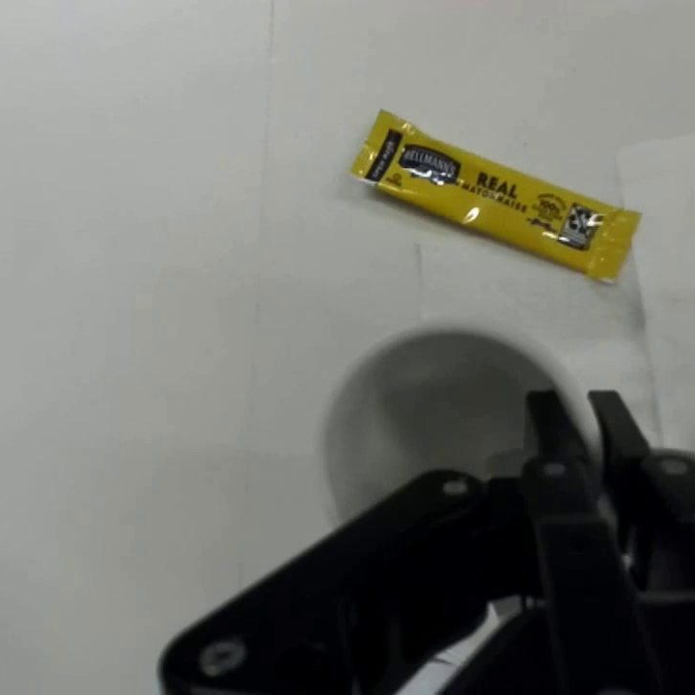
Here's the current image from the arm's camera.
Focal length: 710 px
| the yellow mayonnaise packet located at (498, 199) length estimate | 4 inches. |
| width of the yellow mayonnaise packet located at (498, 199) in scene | 1 inch. |
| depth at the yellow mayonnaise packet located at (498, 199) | 10 inches. |
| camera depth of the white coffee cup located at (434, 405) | 8 inches. |
